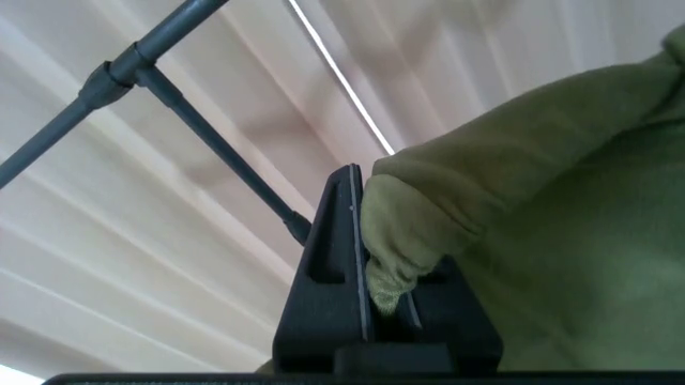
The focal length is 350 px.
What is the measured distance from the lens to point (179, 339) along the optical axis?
1.015 m

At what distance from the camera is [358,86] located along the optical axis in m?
0.582

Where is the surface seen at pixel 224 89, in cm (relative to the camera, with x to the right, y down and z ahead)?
(-18.6, -16.8, 56.0)

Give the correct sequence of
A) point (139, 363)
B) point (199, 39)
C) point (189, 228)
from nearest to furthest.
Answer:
point (199, 39)
point (189, 228)
point (139, 363)

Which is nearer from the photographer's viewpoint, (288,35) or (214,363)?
(288,35)

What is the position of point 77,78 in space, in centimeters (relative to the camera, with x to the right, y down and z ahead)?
(-39.4, -17.3, 51.8)

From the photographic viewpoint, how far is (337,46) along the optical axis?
0.539 metres

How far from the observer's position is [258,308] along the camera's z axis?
93.6 cm

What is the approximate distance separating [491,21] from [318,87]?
11.55 inches

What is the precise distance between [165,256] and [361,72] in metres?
0.586

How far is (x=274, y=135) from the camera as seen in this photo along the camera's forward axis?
621 millimetres

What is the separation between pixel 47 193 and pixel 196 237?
27.8cm

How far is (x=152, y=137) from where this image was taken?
0.589m

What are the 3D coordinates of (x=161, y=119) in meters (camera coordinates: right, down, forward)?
(-0.292, -0.121, 0.568)

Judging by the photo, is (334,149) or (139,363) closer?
(334,149)

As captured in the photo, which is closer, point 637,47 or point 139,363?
point 637,47

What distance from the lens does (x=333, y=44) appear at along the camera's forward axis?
53.6 centimetres

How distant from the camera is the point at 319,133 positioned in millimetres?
624

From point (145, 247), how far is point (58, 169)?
22.8 centimetres

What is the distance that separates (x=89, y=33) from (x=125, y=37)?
1.79 inches

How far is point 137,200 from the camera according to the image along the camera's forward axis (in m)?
0.675

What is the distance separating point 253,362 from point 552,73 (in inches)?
44.98

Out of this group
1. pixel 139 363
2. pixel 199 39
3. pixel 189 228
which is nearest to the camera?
pixel 199 39
